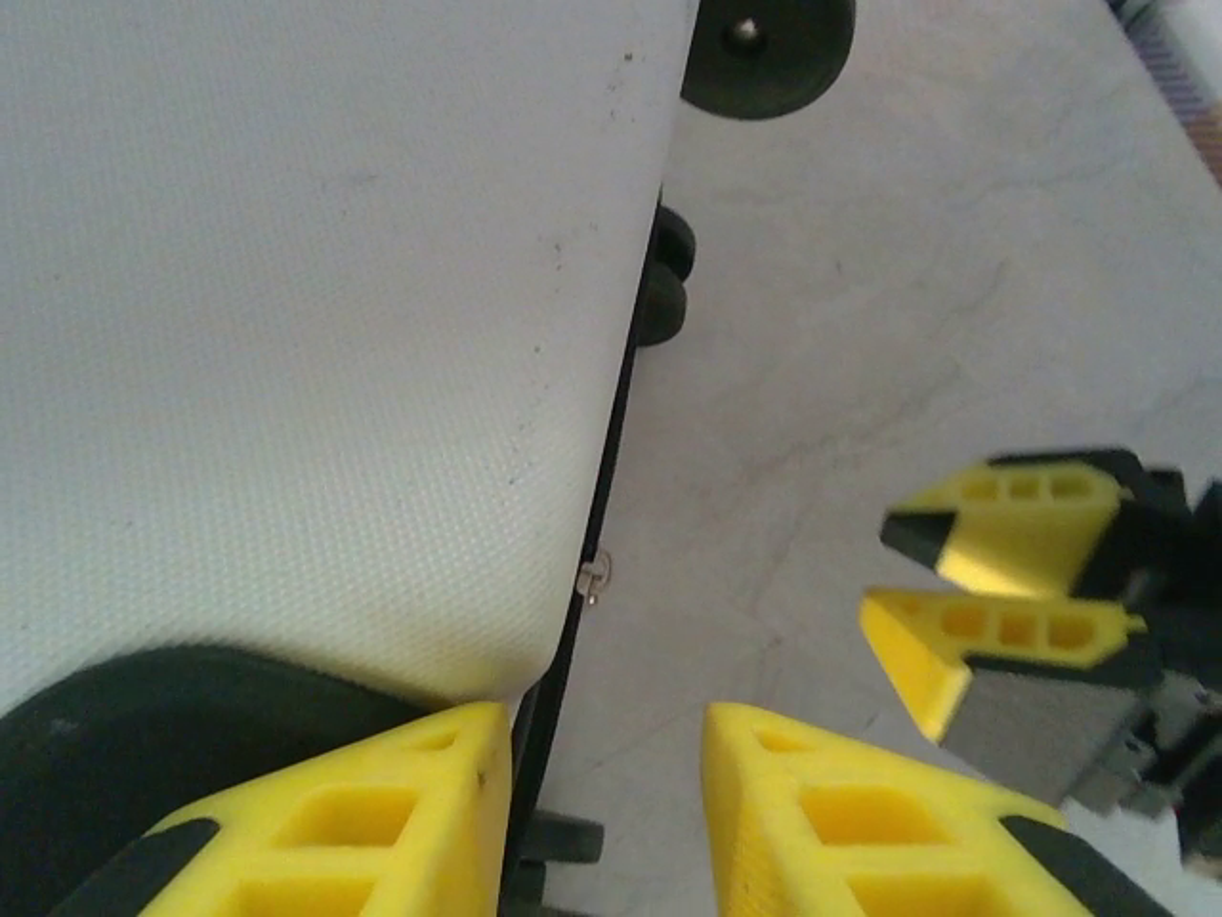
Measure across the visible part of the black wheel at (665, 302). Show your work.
Actual span ≈ 3.4 cm
Edges: (657, 342), (672, 270)
Span in pixels = √((672 − 657)² + (342 − 270)²) = 74 px
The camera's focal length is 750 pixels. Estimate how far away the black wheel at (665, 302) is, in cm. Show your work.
Depth = focal length × actual span ÷ span in pixels = 750 × 3.4 ÷ 74 = 34.5 cm
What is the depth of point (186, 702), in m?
0.075
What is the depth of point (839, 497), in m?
0.369
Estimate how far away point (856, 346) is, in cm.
40.8
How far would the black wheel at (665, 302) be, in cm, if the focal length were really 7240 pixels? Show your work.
Depth = focal length × actual span ÷ span in pixels = 7240 × 3.4 ÷ 74 = 332.6 cm
